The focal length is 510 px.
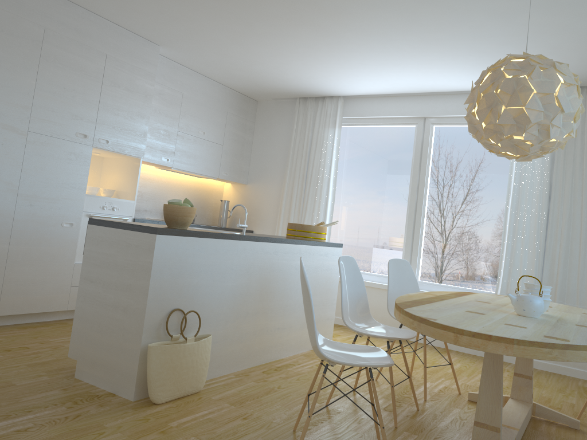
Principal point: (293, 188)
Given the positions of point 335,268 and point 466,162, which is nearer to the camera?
point 335,268

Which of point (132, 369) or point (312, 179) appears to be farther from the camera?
point (312, 179)

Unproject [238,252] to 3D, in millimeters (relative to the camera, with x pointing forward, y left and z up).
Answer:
(3477, 375, -441)

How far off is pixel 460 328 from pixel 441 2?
2.41m

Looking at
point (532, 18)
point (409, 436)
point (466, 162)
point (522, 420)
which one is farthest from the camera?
point (466, 162)

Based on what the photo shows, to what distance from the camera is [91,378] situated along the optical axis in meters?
2.95

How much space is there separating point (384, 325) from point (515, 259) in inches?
86.8

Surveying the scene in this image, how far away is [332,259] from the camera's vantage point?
4702 mm

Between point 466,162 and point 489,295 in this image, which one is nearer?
point 489,295

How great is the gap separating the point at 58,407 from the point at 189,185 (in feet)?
13.3

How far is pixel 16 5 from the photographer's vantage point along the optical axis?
3.88 m

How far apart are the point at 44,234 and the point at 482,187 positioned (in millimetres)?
4235

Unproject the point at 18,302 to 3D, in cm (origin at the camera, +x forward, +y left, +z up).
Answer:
(403, 219, -91)

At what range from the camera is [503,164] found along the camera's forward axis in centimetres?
528

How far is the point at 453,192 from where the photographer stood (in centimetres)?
550

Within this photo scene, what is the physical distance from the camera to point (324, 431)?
8.74 ft

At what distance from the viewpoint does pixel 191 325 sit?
312 centimetres

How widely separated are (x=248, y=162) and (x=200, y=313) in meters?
3.82

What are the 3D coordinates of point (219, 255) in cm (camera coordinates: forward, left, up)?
(330, 48, -44)

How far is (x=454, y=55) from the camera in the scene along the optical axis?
4.43 meters

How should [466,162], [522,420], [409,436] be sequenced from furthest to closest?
[466,162], [522,420], [409,436]

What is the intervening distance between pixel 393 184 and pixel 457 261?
1.11 meters

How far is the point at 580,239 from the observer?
185 inches
